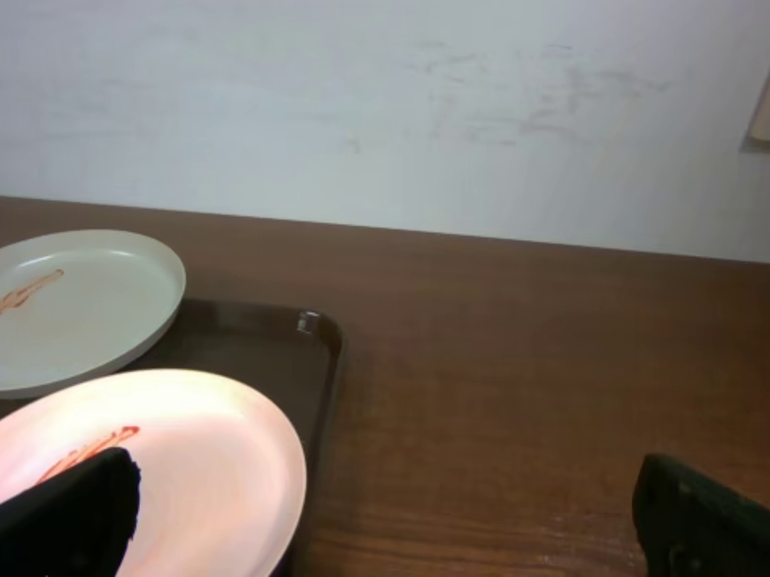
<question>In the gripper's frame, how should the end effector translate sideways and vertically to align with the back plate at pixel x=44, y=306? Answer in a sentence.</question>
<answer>The in-plane displacement from the gripper axis to the back plate at pixel x=44, y=306 amounts to 0.275 m left and 0.116 m down.</answer>
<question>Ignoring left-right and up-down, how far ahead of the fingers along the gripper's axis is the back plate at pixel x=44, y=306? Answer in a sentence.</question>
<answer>The gripper's remaining advance to be level with the back plate at pixel x=44, y=306 is 0.297 m.</answer>
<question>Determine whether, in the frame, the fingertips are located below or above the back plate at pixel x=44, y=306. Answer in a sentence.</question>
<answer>The fingertips appear below the back plate at pixel x=44, y=306 in the frame.</answer>
